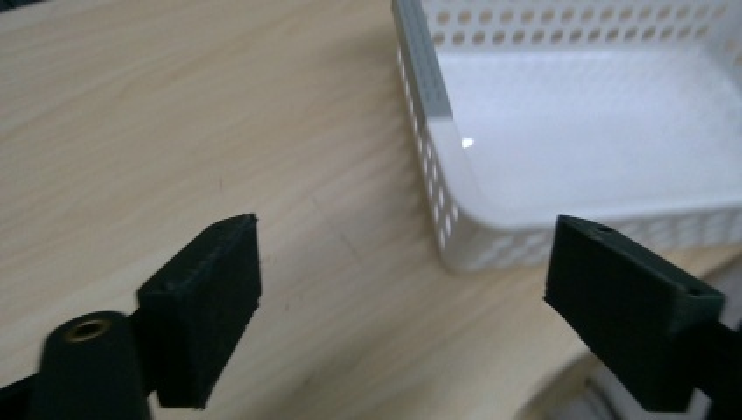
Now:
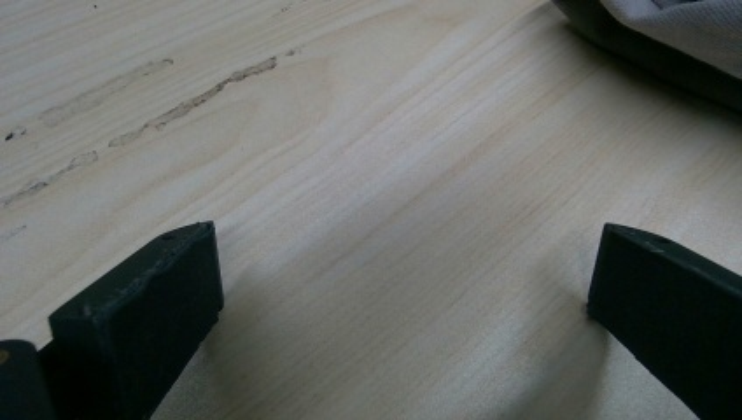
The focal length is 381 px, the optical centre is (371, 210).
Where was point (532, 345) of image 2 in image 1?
out of view
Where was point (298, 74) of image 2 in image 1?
out of view
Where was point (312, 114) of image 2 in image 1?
out of view
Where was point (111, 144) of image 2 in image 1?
out of view
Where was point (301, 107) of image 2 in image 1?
out of view
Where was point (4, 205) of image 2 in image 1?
out of view
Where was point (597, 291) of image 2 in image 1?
on the gripper
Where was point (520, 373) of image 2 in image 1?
out of view
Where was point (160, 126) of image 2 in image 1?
out of view
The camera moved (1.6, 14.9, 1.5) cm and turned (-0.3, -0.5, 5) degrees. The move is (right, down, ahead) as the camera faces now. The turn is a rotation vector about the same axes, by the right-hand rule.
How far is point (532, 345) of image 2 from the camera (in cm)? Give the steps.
Same point in image 1: out of view, so can't triangulate
Depth by eye ≈ 9.9 cm
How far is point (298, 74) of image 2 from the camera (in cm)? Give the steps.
Same point in image 1: out of view, so can't triangulate
Depth by eye ≈ 13.8 cm
